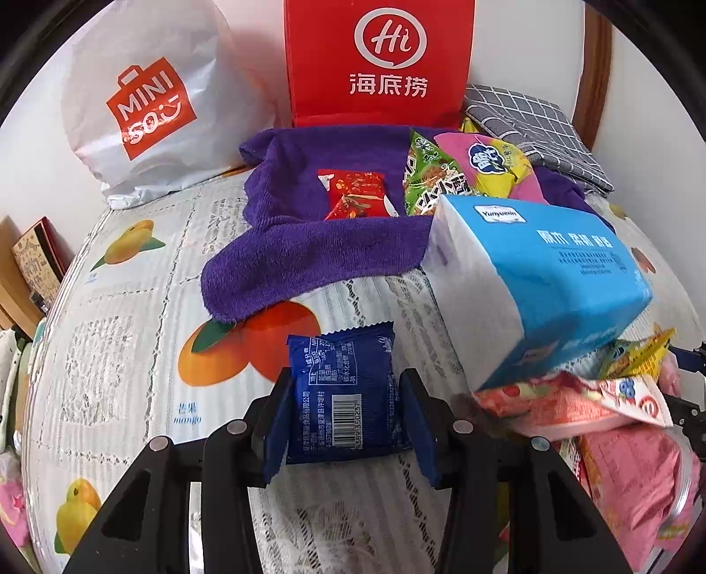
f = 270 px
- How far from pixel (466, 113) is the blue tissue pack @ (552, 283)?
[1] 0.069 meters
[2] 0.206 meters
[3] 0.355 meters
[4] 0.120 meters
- [3]
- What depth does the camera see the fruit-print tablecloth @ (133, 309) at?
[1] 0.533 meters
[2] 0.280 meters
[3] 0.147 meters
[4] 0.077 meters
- [3]
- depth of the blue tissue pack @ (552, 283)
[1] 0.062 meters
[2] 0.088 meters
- [2]
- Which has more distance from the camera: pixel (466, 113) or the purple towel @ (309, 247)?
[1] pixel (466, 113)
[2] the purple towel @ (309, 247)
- [1]
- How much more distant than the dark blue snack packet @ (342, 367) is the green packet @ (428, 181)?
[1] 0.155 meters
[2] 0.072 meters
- [2]
